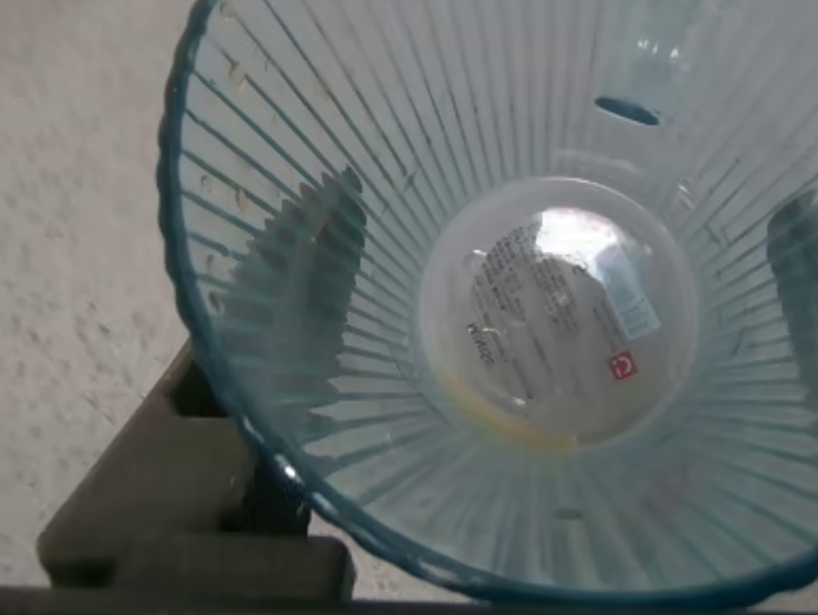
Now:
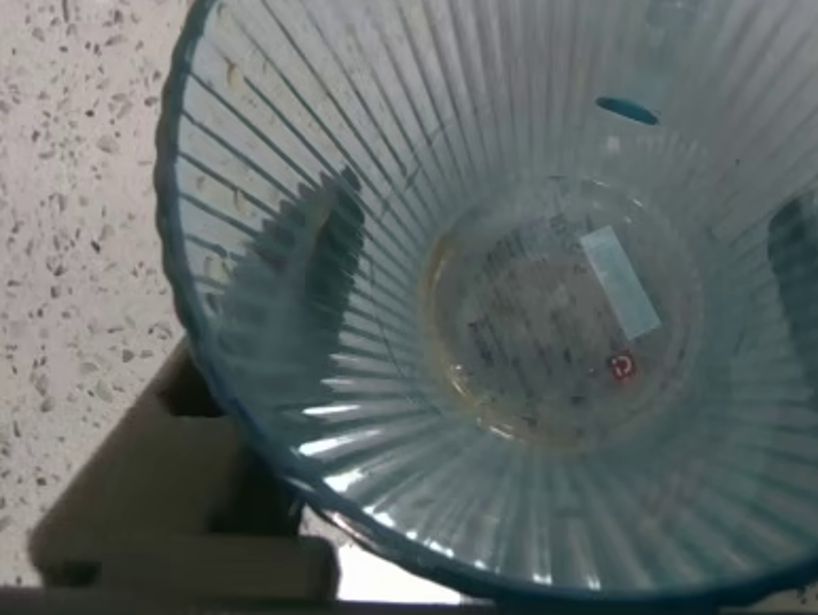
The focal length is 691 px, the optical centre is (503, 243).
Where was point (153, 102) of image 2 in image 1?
hidden
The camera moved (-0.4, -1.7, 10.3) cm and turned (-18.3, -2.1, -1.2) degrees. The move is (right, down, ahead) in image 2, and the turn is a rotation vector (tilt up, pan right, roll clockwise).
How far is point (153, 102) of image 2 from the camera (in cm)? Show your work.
Match in image 1: hidden, so can't triangulate
Estimated depth: about 18.2 cm
